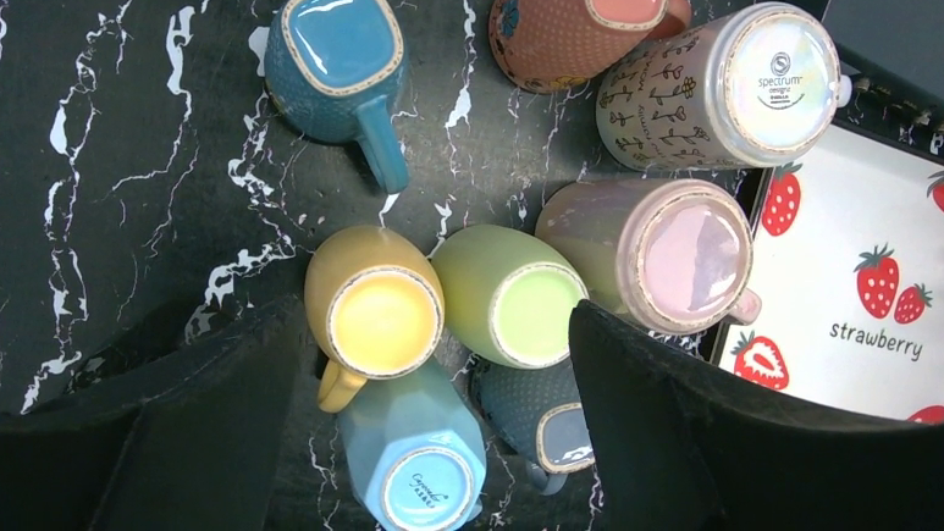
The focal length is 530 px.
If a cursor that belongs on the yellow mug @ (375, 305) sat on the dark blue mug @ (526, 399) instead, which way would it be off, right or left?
right
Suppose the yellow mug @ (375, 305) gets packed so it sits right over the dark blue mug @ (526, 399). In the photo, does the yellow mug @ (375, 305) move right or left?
right
